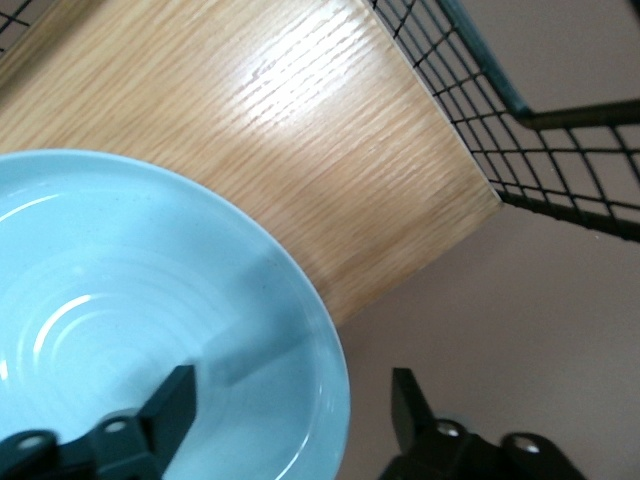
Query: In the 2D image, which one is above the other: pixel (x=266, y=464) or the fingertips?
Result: the fingertips
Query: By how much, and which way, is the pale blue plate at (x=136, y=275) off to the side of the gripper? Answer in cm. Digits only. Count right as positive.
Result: -6.1
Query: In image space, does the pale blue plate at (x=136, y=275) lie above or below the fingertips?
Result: above
